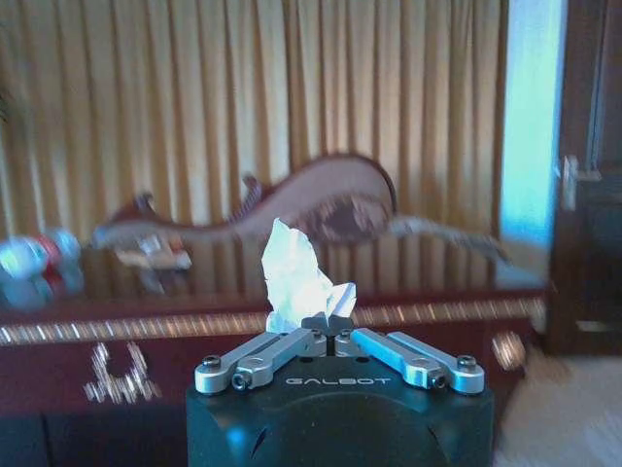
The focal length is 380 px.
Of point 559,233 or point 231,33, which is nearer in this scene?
point 559,233

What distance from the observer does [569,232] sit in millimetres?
1855

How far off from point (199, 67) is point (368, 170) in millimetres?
1323

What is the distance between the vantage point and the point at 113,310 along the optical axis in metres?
0.484

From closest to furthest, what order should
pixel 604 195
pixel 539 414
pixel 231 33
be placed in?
1. pixel 539 414
2. pixel 604 195
3. pixel 231 33

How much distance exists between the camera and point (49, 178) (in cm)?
247.5

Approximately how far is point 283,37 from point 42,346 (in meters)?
2.451

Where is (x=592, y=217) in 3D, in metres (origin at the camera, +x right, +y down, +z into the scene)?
(1.382, -0.086, 1.825)

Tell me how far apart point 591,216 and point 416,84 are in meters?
1.392

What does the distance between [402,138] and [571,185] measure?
1.135 metres

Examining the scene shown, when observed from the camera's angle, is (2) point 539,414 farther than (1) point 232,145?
No

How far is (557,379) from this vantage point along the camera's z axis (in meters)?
1.734

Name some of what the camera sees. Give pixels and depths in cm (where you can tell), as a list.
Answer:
- paper wad [295, 278]
- bottle [34, 254]: 63.9 cm

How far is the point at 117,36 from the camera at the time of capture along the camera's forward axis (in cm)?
238.9

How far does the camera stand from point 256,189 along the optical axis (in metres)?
2.102

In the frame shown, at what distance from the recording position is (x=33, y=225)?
8.215 feet

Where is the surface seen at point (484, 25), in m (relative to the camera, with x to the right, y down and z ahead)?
(1.227, -1.449, 2.608)

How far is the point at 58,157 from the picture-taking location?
2462 mm
